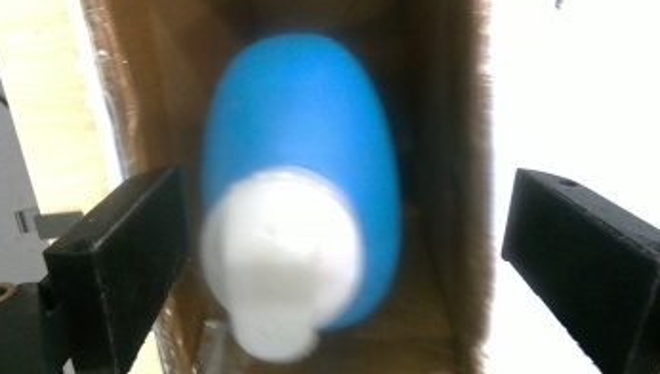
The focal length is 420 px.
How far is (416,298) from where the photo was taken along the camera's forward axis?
146mm

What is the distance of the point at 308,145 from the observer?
9.8cm

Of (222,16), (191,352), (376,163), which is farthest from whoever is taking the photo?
(222,16)

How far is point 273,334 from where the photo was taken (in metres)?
0.099

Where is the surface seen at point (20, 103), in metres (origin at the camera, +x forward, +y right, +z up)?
(0.303, -0.240, 0.064)

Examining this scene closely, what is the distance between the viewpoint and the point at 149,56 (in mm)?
124

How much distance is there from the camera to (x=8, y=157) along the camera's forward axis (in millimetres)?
1019

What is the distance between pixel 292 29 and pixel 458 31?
0.536ft

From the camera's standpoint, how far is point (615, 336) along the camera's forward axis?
0.074m

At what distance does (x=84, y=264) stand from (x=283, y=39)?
3.11 inches

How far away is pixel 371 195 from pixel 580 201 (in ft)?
0.146

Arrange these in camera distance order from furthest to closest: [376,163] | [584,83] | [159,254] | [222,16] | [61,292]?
[584,83] > [222,16] > [376,163] > [159,254] > [61,292]

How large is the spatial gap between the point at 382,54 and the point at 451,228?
0.152 metres

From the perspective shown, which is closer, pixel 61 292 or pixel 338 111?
pixel 61 292

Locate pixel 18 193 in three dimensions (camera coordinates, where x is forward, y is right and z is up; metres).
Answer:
(1.043, -0.826, -0.018)

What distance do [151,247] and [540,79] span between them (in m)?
0.243

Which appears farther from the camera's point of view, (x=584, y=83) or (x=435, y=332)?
(x=584, y=83)

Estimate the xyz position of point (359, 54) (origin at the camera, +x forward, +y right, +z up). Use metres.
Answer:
(0.253, 0.018, 0.081)

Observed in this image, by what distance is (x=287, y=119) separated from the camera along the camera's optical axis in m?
0.100

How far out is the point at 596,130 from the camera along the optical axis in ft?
0.835

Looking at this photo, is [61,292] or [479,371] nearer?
[61,292]

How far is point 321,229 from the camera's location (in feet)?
0.300

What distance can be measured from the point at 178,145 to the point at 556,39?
221 mm
